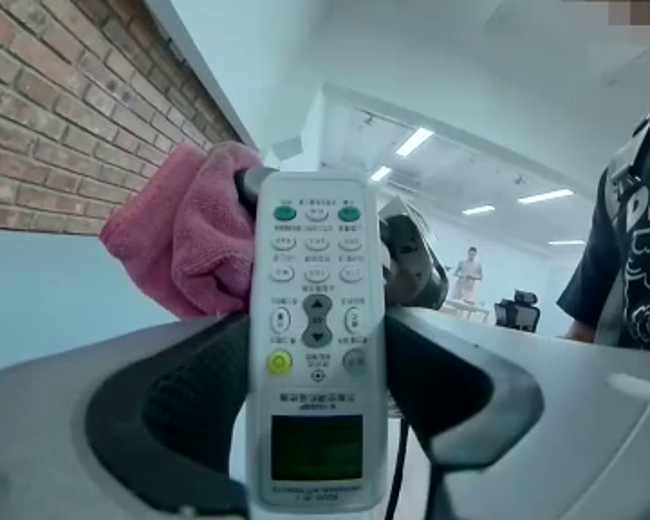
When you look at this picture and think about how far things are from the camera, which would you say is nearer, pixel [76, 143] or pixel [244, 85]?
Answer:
Pixel [76, 143]
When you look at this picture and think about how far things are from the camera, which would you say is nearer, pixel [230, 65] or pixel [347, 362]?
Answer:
Pixel [347, 362]
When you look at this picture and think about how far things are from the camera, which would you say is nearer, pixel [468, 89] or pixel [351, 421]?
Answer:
Pixel [351, 421]
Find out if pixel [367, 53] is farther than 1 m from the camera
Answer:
Yes
